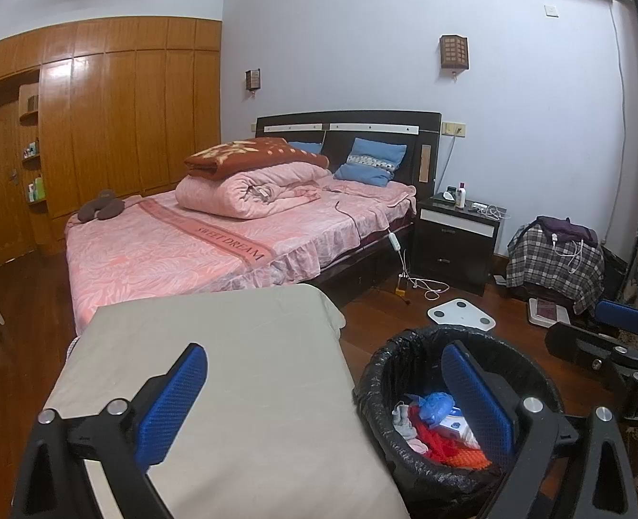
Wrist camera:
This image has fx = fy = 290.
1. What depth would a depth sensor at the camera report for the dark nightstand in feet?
5.0 feet.
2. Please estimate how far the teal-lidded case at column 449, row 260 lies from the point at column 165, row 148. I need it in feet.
Can't see any teal-lidded case.
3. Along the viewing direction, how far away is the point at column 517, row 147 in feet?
4.6 feet.
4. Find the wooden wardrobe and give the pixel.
column 109, row 116
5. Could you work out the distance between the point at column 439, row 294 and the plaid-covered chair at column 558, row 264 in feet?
2.4 feet.
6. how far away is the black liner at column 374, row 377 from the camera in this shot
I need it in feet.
1.3 feet.
